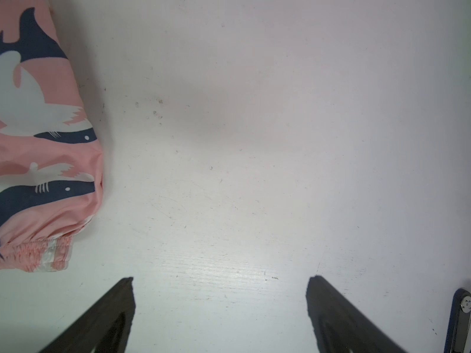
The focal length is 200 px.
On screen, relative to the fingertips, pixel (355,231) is higher.
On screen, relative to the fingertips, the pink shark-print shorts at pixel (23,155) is higher.
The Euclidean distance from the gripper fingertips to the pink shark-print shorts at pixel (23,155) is 9.4 inches.
